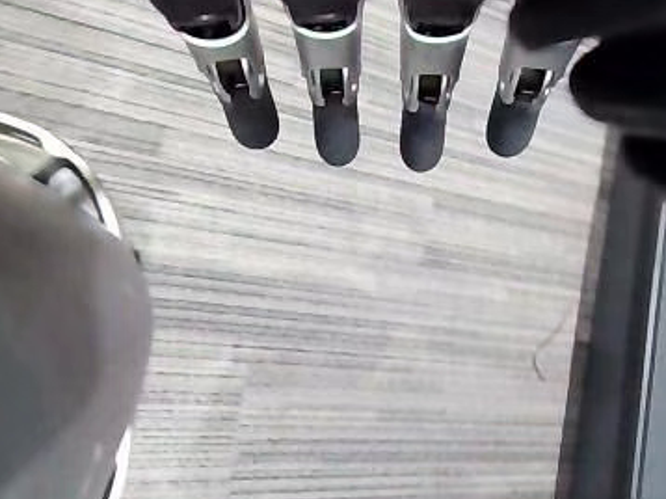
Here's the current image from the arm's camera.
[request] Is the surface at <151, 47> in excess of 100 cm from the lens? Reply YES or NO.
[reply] NO.
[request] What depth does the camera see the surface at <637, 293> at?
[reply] 69.2 cm.
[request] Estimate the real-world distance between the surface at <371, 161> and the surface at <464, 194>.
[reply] 13.3 cm.
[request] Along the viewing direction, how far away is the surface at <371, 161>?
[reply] 68.5 cm.
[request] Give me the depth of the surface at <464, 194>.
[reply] 72.2 cm.
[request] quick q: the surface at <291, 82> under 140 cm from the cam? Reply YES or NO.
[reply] YES.
